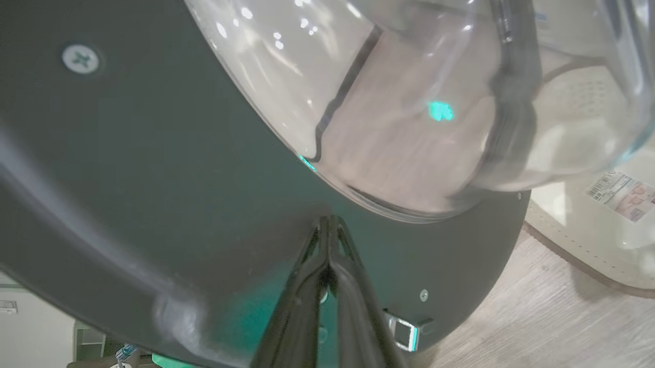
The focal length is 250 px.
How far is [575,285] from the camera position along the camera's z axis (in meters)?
0.419

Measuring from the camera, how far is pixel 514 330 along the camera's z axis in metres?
0.472

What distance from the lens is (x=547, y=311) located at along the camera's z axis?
1.442 feet

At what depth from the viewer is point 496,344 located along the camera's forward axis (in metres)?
0.488

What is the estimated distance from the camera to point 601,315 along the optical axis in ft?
1.257

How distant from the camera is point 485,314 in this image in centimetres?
51.6

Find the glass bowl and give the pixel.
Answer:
(409, 102)

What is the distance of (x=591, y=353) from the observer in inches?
14.95

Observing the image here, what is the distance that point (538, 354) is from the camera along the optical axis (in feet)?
1.423
